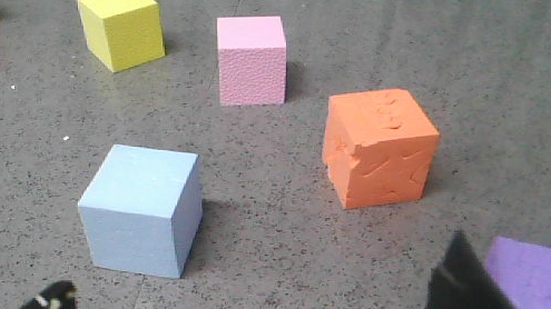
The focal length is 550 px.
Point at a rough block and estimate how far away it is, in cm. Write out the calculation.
Position in the image: (251, 42)
Opposite edges: (251, 17), (251, 103)
Apparent size = 103 − 17 = 86 px
True size ≈ 8.1 cm
Depth = focal length × true size / apparent size = 550 × 8.1 / 86 = 51.8 cm
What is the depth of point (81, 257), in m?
0.375
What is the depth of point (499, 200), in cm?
40.9
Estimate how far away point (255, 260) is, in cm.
36.9
